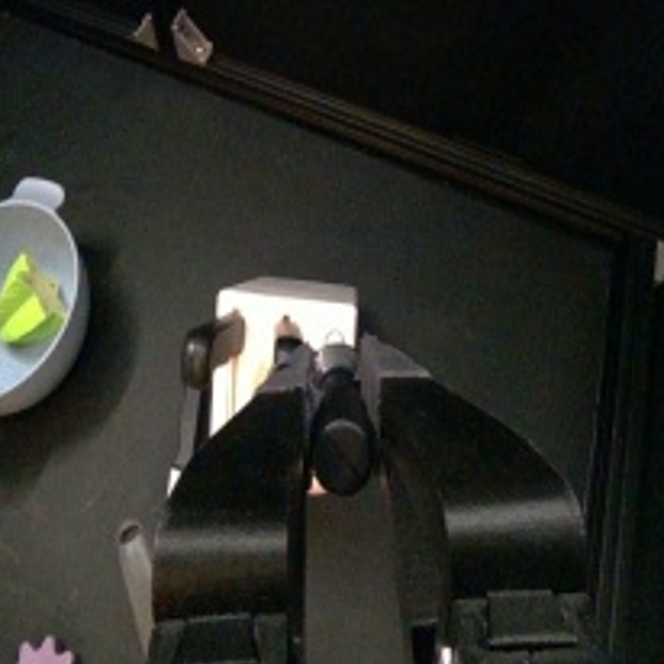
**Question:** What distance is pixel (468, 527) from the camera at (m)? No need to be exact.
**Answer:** 0.07

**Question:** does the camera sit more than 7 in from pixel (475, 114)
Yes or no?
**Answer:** yes

